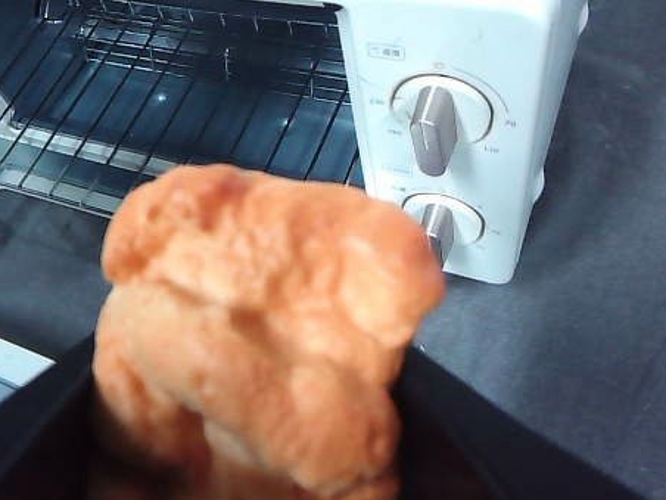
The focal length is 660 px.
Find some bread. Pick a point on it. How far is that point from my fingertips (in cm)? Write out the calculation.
Where the fingertips would meet: pixel (245, 346), depth: about 12.3 cm
Bread: pixel (258, 344), depth: about 9.2 cm
Ahead = object depth - fingertip depth = 9.2 - 12.3 = -3.1 cm
Right of the fingertips: about 0.2 cm
Down from the fingertips: about -0.8 cm
Distance = sqrt(ahead^2 + right^2 + down^2) = sqrt((-3.1)^2 + 0.2^2 + (-0.8)^2) = 3.2 cm
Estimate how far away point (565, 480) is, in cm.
7.3
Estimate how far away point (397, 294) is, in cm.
9.5
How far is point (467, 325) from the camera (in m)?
0.35
